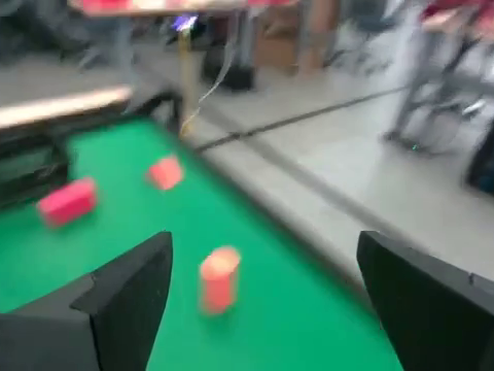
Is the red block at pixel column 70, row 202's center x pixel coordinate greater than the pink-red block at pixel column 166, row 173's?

No.

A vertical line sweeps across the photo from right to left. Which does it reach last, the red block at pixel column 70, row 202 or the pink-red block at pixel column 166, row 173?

The red block.

